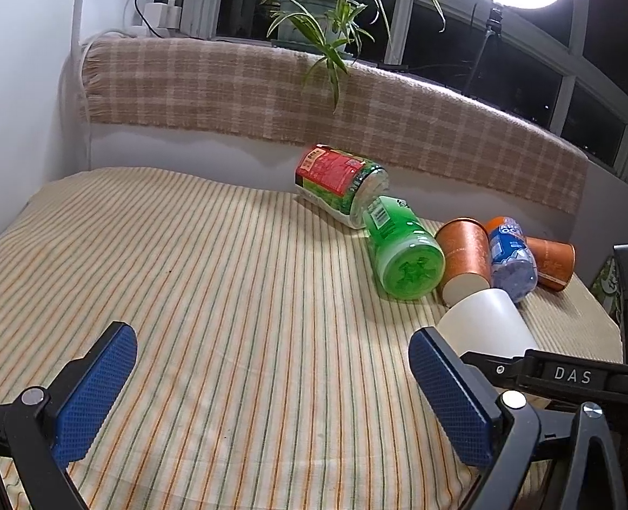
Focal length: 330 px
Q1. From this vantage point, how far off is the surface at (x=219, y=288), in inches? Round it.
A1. Depth: 11in.

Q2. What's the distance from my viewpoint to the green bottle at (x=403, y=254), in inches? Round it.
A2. 11in or so.

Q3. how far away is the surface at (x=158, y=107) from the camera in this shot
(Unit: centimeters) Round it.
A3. Looks like 40cm.

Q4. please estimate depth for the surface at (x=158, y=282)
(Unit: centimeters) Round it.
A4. About 25cm.

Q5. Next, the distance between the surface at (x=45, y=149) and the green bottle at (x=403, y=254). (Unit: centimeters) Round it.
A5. approx 49cm

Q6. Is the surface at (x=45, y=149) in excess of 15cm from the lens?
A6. Yes.

